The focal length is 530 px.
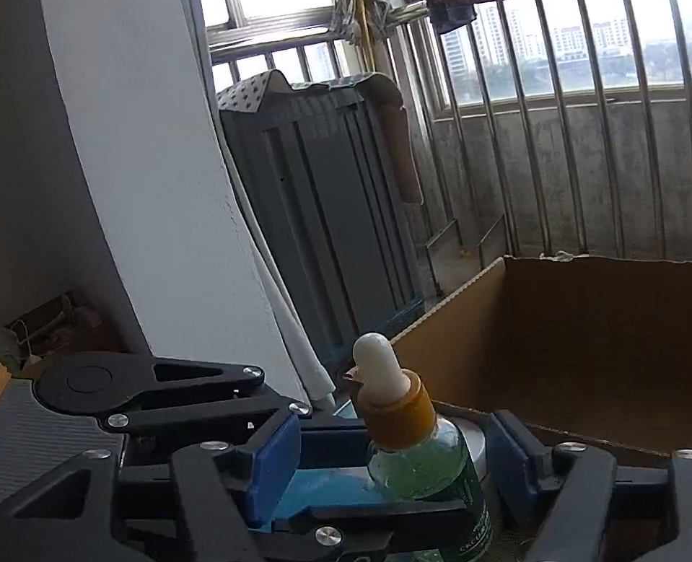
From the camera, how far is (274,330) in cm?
109.4

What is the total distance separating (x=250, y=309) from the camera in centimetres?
105.0

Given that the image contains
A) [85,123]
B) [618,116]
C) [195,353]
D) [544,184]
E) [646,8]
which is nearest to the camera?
[85,123]

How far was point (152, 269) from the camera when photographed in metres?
0.90

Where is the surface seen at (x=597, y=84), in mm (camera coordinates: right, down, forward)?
(732, -589, 1404)

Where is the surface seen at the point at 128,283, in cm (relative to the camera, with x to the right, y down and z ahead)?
(-37.2, 0.3, 87.4)

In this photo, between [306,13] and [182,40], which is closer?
[182,40]

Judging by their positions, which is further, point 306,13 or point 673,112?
point 306,13

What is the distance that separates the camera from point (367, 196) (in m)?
1.30

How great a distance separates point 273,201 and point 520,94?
3.062 ft

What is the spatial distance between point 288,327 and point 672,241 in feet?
3.83

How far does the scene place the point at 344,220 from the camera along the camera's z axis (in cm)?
126.5

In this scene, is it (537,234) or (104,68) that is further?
(537,234)

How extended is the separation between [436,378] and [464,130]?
158.7 cm

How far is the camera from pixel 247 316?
3.436ft

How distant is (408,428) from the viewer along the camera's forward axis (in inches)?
5.69

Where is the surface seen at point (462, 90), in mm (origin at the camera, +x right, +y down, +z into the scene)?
(392, -661, 1761)

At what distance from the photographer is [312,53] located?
1.77 metres

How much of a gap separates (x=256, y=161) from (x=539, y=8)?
3.303ft

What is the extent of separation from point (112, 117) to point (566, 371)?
788mm

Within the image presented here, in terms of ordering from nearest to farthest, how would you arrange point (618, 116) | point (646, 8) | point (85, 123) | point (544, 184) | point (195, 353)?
point (85, 123), point (195, 353), point (646, 8), point (618, 116), point (544, 184)

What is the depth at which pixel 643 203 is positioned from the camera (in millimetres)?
1463

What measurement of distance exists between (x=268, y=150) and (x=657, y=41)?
109.7 cm
